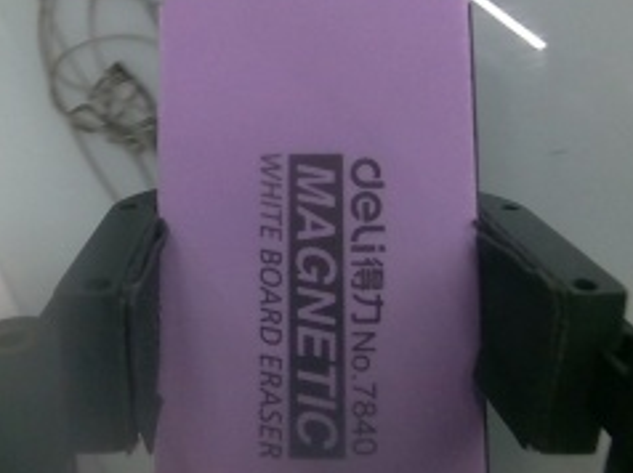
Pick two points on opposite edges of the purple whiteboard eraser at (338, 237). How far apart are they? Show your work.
Real size ~ 4.0 cm
Edges: (168, 237), (472, 237)
Size in the image = 472 - 168 = 304 px
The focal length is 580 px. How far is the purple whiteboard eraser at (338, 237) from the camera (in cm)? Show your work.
Depth = focal length * real size / size in the image = 580 * 4.0 / 304 = 7.6 cm
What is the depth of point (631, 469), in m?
0.06
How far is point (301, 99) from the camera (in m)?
0.08
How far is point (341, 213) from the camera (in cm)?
7.6
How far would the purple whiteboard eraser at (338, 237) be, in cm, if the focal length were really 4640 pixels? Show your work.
Depth = focal length * real size / size in the image = 4640 * 4.0 / 304 = 61.1 cm
